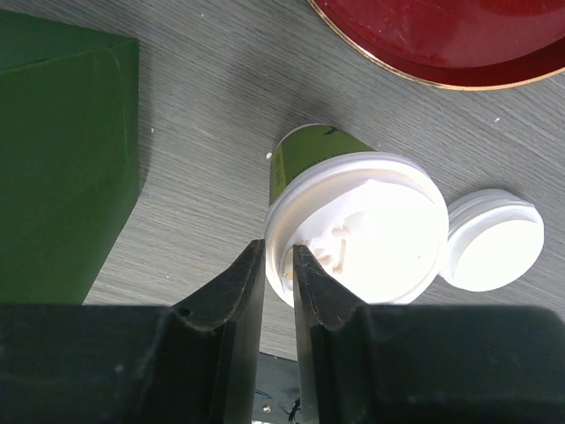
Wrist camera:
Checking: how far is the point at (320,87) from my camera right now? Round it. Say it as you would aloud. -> Twenty-three centimetres
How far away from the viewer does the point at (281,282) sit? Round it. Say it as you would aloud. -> Fifteen centimetres
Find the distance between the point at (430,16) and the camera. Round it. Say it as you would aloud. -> Twenty-one centimetres
